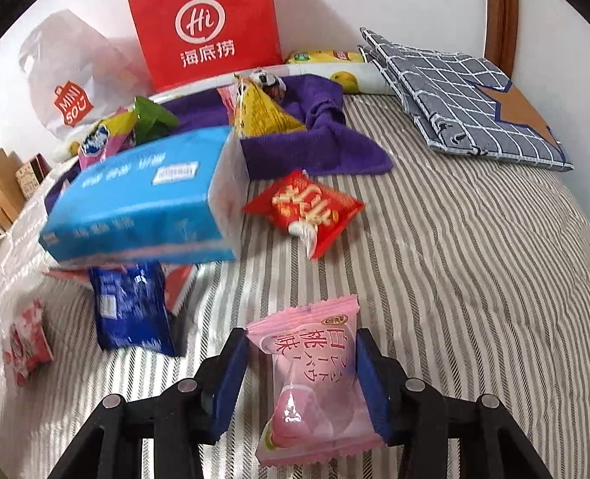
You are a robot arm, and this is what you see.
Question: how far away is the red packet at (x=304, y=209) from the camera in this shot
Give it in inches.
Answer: Its depth is about 6.2 in.

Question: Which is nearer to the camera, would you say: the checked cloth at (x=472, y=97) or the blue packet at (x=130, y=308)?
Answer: Going with the blue packet.

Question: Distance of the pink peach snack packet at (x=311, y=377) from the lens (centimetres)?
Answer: About 8.6 cm from the camera.

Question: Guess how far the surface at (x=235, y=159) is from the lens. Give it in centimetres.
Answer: Depth: 16.9 cm.

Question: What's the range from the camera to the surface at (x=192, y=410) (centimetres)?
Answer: I'd estimate 6.2 cm.

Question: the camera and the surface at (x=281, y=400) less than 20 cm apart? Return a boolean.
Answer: true

